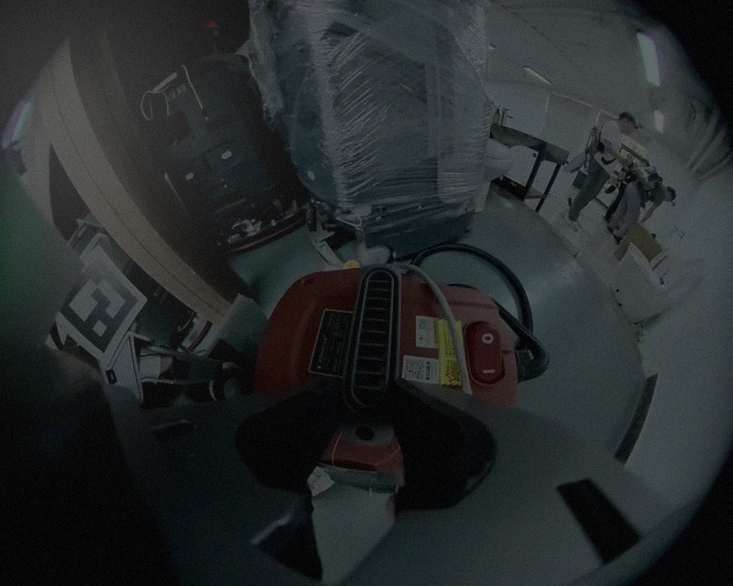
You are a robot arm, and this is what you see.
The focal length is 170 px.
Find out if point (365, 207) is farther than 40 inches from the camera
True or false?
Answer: false
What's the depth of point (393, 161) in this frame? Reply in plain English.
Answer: About 15.7 inches.
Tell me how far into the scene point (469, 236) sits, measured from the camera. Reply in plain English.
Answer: 31.6 inches from the camera.
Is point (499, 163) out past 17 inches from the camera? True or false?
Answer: true
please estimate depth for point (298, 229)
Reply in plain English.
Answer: Close to 37.6 inches.
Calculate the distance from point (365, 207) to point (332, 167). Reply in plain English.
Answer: About 6.0 inches apart.
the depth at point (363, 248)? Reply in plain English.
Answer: I'd estimate 24.8 inches.
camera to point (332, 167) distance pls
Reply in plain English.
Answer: The camera is 15.5 inches from point (332, 167).
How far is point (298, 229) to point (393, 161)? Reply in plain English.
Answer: I get 29.0 inches.
